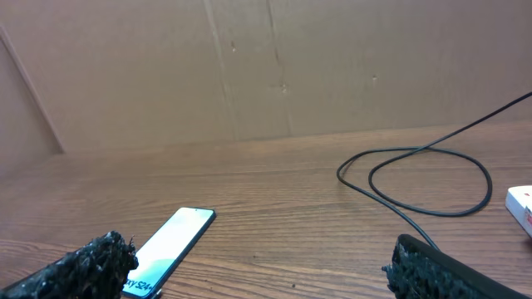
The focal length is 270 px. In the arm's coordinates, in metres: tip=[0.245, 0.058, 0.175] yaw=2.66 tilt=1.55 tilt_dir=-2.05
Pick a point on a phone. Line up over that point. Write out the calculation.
Phone: pixel (167, 247)
Going straight down, the gripper lands: below the picture
Error right in the picture ≈ -0.175 m
Error up in the picture ≈ 0.204 m
Picture right, in the arm's axes = (cos(yaw), sin(yaw)) = (cos(2.66), sin(2.66)) = (-0.886, 0.463)
Picture up, in the arm's axes = (-sin(yaw), cos(yaw)) = (-0.463, -0.886)
Move = error right · picture right + error up · picture up = -0.175 · (-0.886, 0.463) + 0.204 · (-0.463, -0.886) = (0.061, -0.262) m
New position = tip + move = (0.245, 0.058) + (0.061, -0.262) = (0.306, -0.204) m
Distance to move = √(0.061² + (-0.262)²) = 0.269 m
Lined up already (within 0.02 m)? 0.269 ≥ 0.02, so no
